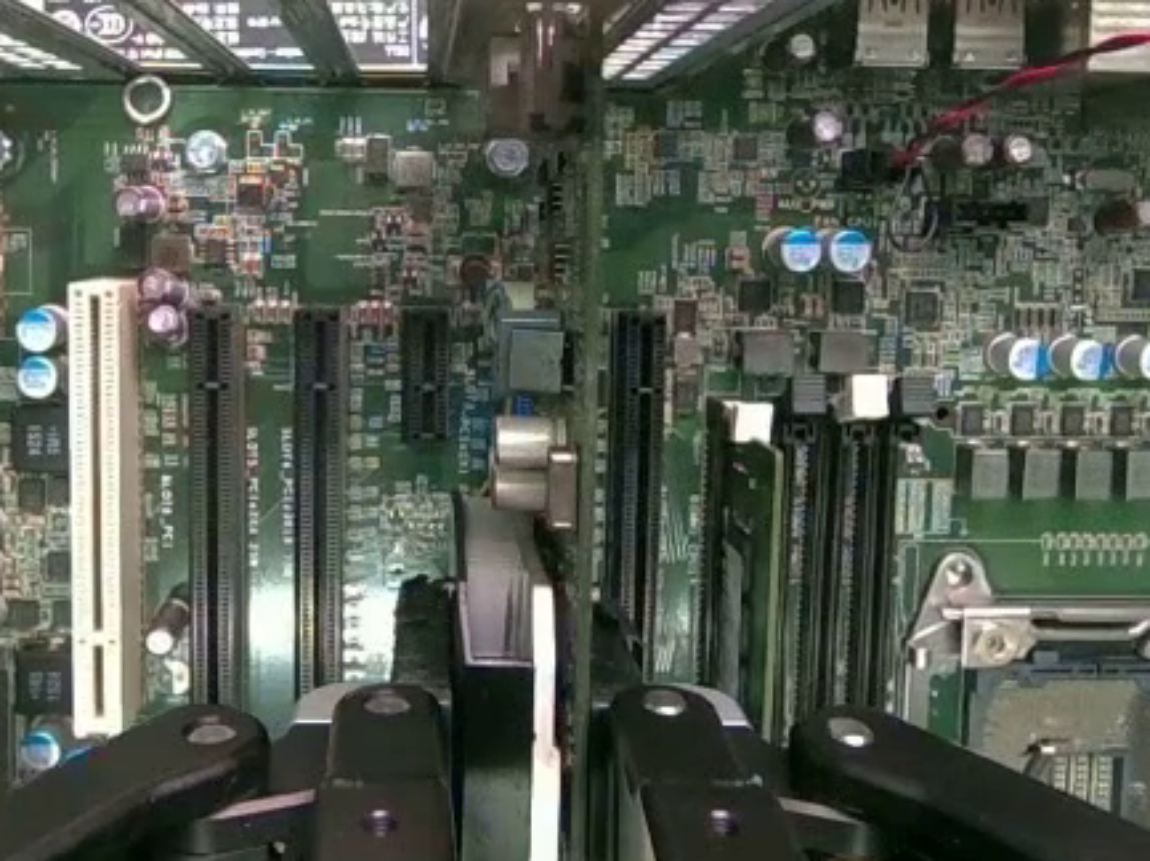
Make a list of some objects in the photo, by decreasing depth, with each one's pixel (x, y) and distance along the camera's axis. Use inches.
- black expansion slot: [636, 341]; 7.8 in
- black expansion slot: [423, 330]; 7.8 in
- blue silver capacitor: [38, 330]; 7.7 in
- black expansion slot: [320, 333]; 7.7 in
- blue silver capacitor: [848, 251]; 7.7 in
- blue silver capacitor: [790, 248]; 7.7 in
- black expansion slot: [216, 338]; 7.7 in
- white expansion slot: [104, 397]; 7.6 in

